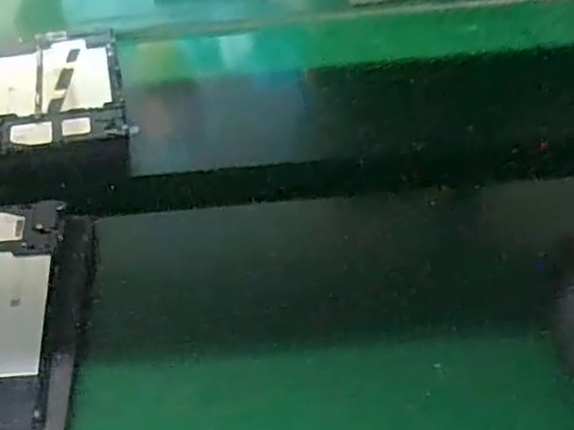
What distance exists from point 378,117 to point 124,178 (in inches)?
15.29

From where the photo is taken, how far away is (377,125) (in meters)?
0.94

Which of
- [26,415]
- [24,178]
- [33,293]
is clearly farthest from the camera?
[24,178]

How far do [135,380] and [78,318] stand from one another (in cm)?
7.3

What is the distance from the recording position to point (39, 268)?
53.4 cm

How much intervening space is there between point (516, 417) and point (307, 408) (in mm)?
125

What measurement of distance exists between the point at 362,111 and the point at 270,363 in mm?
503

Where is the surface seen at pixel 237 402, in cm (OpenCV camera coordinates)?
(-3.3, 13.0, 47.5)

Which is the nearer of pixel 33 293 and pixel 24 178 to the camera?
pixel 33 293

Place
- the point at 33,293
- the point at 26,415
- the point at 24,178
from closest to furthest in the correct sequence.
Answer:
the point at 26,415, the point at 33,293, the point at 24,178

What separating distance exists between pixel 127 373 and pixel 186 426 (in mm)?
63

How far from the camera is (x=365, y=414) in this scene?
466 mm

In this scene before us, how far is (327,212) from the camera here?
0.61 metres

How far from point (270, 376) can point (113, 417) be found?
0.12m

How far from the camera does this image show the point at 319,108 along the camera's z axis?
0.99 meters

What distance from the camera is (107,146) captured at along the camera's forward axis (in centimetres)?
66.3

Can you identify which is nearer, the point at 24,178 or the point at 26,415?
the point at 26,415

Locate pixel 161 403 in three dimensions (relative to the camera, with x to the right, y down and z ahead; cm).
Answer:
(-8.6, 13.1, 46.7)

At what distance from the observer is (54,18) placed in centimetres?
113.7

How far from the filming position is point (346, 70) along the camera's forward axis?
3.064 ft

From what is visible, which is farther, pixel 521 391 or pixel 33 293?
pixel 33 293

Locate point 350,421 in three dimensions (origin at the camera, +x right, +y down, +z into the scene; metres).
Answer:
(0.041, 0.136, 0.462)

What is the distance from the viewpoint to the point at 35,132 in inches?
26.31
